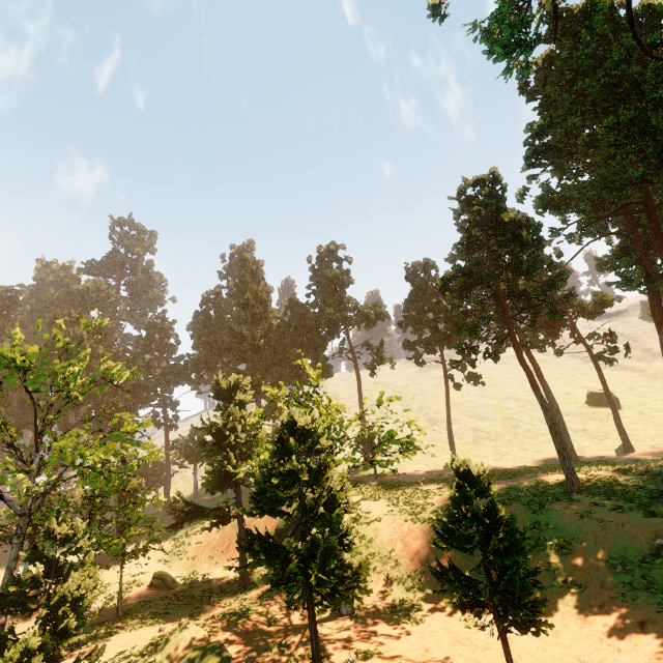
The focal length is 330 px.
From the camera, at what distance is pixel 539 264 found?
75.9 ft

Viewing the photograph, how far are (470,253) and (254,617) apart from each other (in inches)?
1112

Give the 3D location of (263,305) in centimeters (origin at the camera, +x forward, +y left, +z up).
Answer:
(4881, 999, 389)

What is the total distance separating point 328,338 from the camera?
134 feet

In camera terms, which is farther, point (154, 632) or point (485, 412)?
point (485, 412)

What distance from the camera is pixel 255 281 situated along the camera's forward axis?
51.2m

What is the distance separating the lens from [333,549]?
10.3m

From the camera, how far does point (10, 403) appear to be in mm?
43406

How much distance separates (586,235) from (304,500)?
26.5 meters

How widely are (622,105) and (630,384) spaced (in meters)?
58.2

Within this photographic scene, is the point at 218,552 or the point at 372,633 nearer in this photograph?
the point at 372,633

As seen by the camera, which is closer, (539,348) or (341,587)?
(341,587)

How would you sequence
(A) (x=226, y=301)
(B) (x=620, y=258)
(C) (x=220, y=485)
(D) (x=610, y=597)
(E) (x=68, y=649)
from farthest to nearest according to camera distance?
1. (A) (x=226, y=301)
2. (B) (x=620, y=258)
3. (C) (x=220, y=485)
4. (E) (x=68, y=649)
5. (D) (x=610, y=597)

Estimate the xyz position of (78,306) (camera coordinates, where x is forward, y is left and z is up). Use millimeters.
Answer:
(59656, 45581, 4567)

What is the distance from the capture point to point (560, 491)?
1973cm

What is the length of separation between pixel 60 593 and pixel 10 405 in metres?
46.8

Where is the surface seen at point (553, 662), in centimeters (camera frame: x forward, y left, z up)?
(1036, -694, -1034)

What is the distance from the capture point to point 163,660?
506 inches

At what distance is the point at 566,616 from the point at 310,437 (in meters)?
11.7

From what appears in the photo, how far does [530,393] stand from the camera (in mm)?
61531

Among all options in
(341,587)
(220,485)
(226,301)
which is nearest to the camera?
(341,587)

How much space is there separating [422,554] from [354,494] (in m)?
9.90

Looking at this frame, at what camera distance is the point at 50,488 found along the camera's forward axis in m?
14.6
